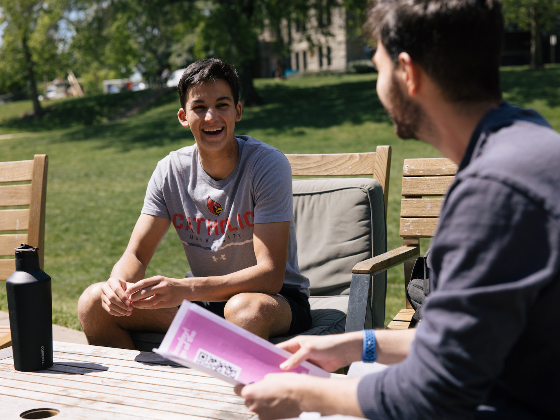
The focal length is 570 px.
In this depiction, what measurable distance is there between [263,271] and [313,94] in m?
19.8

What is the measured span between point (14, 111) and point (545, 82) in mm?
28263

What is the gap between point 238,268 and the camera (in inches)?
111

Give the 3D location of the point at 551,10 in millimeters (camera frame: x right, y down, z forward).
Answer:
(11036, -8117, 23479)

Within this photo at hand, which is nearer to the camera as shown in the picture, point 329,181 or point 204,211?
point 204,211

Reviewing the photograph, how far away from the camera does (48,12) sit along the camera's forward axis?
19.1 m

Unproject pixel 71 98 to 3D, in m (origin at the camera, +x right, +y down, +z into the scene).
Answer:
(-13.01, -6.96, 35.35)

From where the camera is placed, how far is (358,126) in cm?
1548

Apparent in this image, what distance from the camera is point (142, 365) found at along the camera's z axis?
7.08ft

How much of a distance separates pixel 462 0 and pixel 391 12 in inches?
5.7

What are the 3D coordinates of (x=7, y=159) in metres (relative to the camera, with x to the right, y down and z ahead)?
(-7.98, -1.47, 16.58)

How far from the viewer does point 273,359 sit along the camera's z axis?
1411mm

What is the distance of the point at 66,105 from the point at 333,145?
72.1 feet

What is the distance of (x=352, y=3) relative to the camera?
18.2 meters

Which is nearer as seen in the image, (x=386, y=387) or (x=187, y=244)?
(x=386, y=387)

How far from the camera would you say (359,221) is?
3.44m

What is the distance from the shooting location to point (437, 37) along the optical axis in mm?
1146

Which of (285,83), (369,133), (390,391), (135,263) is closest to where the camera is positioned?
(390,391)

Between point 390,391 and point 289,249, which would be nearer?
point 390,391

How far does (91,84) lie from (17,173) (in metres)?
52.6

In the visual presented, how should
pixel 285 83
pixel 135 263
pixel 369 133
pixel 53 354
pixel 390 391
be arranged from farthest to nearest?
pixel 285 83 → pixel 369 133 → pixel 135 263 → pixel 53 354 → pixel 390 391

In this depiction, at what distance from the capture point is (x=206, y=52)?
1908 cm

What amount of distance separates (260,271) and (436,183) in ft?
4.58
